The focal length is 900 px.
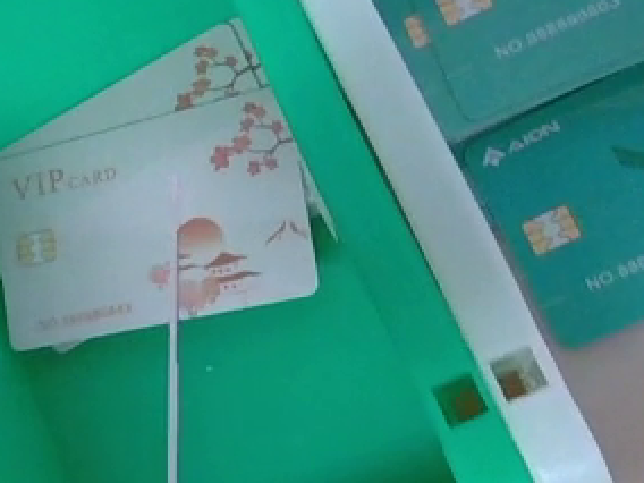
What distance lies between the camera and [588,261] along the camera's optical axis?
0.711 ft

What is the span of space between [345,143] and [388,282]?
0.082ft

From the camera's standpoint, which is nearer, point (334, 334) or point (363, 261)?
point (363, 261)

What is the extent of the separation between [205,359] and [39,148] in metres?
0.074

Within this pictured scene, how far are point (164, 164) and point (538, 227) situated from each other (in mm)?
93

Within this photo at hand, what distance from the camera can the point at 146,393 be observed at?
234 mm

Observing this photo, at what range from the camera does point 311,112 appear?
0.521 feet

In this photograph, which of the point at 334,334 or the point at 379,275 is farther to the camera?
the point at 334,334

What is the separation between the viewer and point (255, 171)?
0.746 feet

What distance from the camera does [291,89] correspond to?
16.0cm

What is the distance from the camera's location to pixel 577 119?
0.724 feet

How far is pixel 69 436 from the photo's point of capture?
235 millimetres

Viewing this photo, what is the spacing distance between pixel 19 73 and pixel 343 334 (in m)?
0.103

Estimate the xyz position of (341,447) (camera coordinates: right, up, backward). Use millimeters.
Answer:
(5, -51, -223)

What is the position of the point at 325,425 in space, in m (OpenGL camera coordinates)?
(0.001, -0.046, -0.225)

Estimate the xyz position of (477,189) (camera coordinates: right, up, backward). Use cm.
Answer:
(3.6, 1.2, -22.2)

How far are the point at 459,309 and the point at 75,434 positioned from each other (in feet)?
0.430

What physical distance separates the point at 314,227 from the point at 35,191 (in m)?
0.076

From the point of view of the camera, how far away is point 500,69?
0.702ft

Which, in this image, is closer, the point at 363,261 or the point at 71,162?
the point at 363,261

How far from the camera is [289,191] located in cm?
22.5
